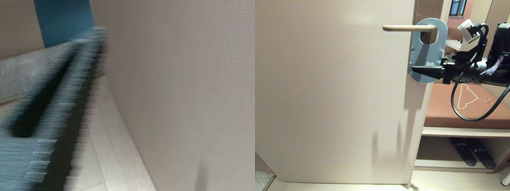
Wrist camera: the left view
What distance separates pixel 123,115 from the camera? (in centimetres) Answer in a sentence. The camera sees pixel 123,115 at a depth of 118.7 centimetres.
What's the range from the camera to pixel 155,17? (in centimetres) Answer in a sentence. The depth of pixel 155,17 is 46.8 centimetres.
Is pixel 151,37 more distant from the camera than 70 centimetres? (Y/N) N.
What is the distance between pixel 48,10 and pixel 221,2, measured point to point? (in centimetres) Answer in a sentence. distance from pixel 48,10 to pixel 221,2 is roughly 153.9 centimetres
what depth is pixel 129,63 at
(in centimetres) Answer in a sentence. Pixel 129,63 appears at a camera distance of 76.5 centimetres.
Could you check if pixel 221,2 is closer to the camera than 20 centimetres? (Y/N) N.
